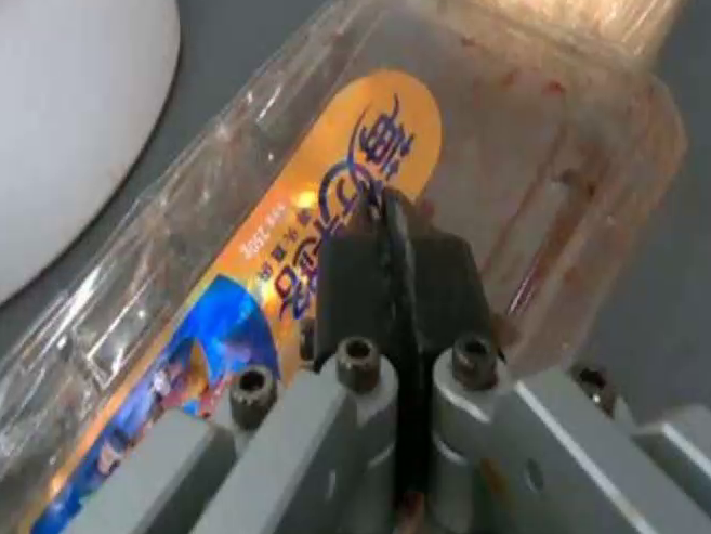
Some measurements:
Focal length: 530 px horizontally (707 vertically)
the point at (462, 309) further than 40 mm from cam Yes
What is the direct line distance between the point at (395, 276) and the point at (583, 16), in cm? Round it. ~9 cm
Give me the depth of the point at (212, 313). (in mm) Maybe 130 mm.
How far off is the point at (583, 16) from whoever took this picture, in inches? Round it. Roughly 6 in from the viewpoint.
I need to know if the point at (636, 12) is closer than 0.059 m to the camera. No
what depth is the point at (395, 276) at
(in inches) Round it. That's 4 in.
